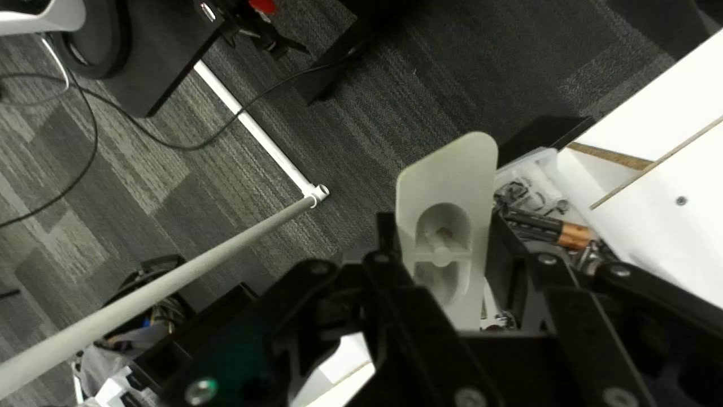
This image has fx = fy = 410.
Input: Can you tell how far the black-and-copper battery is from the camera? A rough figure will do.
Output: Approximately 231 mm
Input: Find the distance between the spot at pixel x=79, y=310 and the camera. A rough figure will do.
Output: Approximately 1624 mm
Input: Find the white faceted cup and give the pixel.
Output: I'd need a view that shows the white faceted cup, and this one doesn't.
